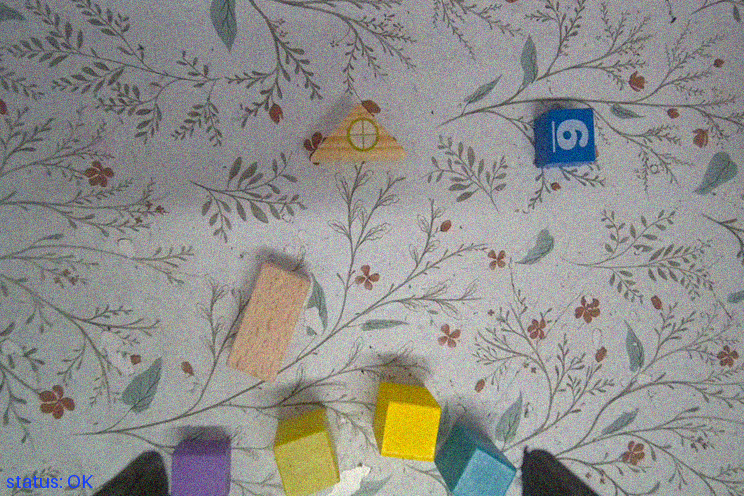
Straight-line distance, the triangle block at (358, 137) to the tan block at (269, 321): one hundred eleven millimetres.
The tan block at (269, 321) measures thirty millimetres across.
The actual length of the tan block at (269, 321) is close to sixty millimetres.
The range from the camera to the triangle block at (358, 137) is two hundred eighteen millimetres.
